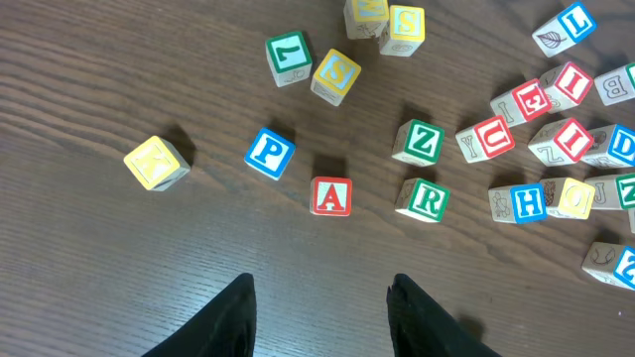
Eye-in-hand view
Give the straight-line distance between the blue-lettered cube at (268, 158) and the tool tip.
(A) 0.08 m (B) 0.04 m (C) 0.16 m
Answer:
C
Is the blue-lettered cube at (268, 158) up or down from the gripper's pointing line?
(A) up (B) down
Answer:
B
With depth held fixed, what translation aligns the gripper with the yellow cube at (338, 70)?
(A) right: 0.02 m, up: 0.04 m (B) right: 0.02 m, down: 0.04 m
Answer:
A
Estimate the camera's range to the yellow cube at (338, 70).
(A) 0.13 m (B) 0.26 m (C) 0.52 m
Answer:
B
